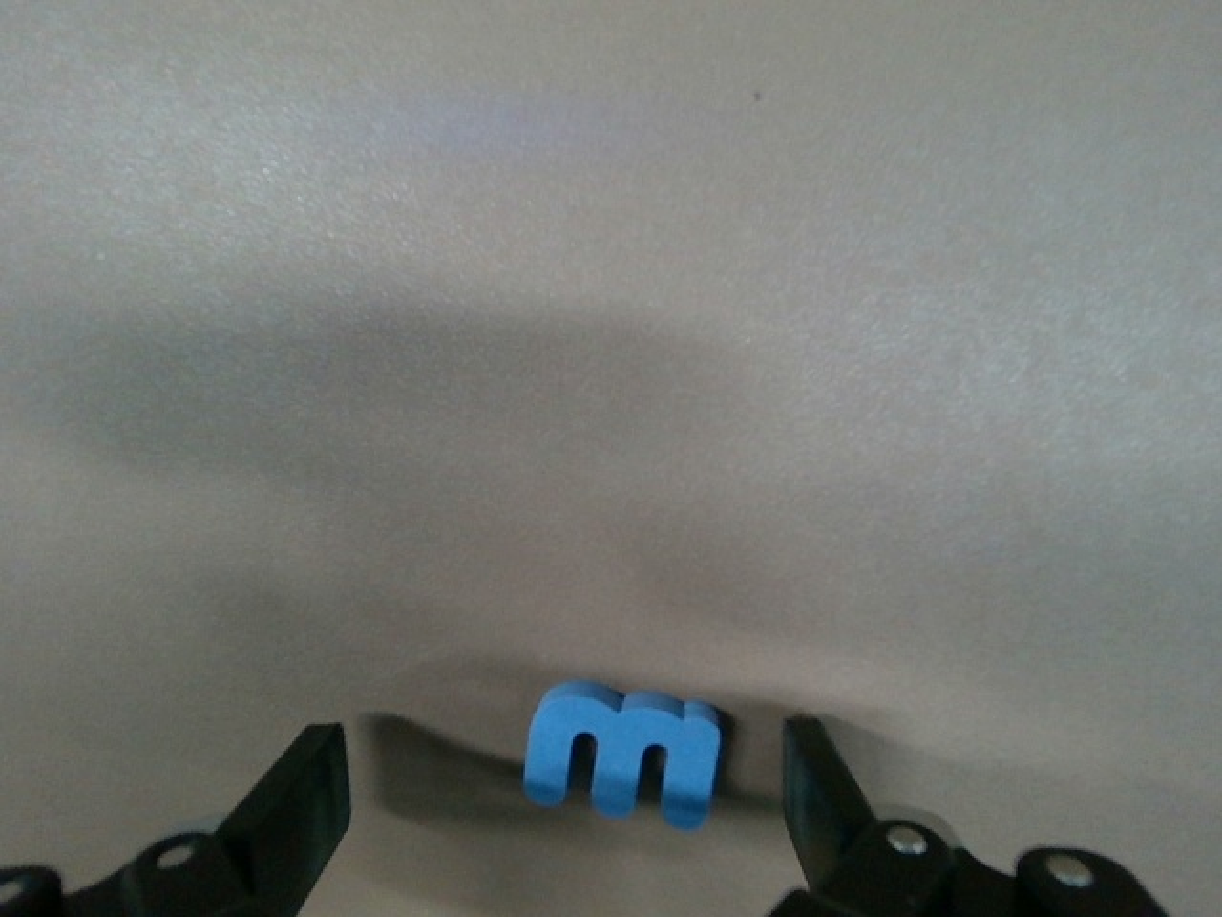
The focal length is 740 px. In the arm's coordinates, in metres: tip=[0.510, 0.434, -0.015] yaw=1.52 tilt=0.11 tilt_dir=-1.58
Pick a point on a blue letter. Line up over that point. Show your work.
Blue letter: pixel (631, 725)
Spot straight below the gripper: (566, 730)
Offset right in the image ≈ 0.015 m
Offset up in the image ≈ 0.011 m
Image right, in the arm's axes = (cos(yaw), sin(yaw)) = (cos(1.52), sin(1.52)) = (0.051, 0.999)
Image up, in the arm's axes = (-sin(yaw), cos(yaw)) = (-0.999, 0.051)
Move = offset right × image right + offset up × image up = 0.015 × (0.051, 0.999) + 0.011 × (-0.999, 0.051) = (-0.010, 0.016) m
New position = tip + move = (0.510, 0.434) + (-0.010, 0.016) = (0.500, 0.450) m
Distance to move = √((-0.010)² + 0.016²) = 0.019 m
Already lined up (within 0.02 m)? 0.019 < 0.02, so yes
